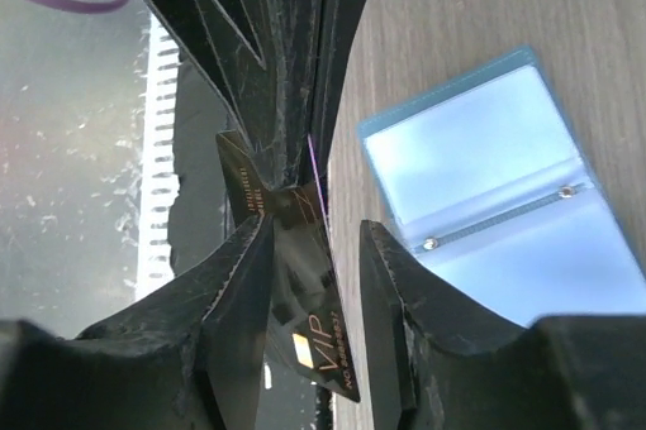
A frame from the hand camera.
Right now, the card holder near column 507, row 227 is 15.2 centimeters from the gripper tips.
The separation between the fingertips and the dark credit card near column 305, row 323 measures 3.7 centimeters.
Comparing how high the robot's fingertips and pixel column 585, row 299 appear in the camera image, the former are higher.
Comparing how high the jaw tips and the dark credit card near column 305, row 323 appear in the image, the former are higher.
